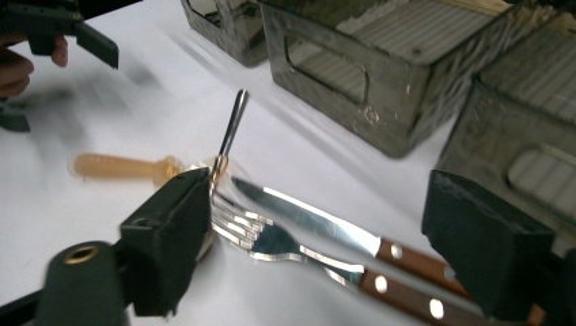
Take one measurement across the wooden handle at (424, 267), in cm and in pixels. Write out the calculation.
Actual span: about 1.1 cm
Endpoints: (421, 276), (430, 257)
Span in pixels = sqrt((430 - 421)^2 + (276 - 257)^2) = 21 px
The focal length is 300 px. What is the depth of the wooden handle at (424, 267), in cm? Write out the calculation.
Distance from the camera = focal length * actual span / span in pixels = 300 * 1.1 / 21 = 15.7 cm
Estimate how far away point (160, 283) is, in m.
0.064
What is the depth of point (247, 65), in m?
0.307
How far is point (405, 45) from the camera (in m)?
0.300
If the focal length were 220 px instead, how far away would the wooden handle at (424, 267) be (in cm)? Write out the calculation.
Distance from the camera = focal length * actual span / span in pixels = 220 * 1.1 / 21 = 11.5 cm
